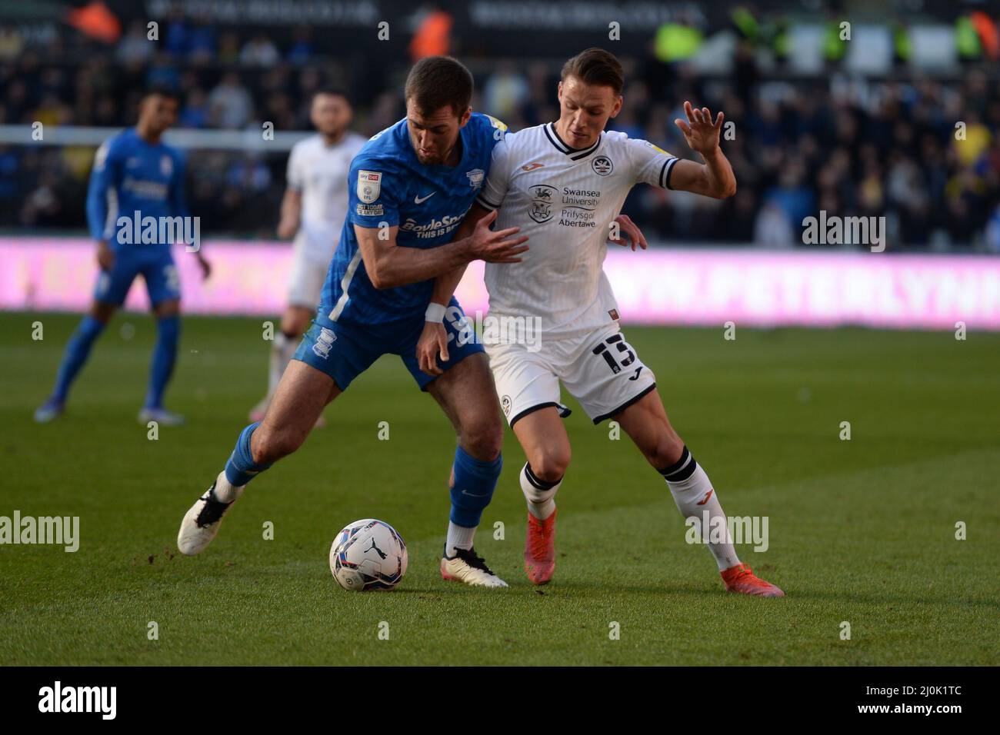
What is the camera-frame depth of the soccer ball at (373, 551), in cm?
578.5
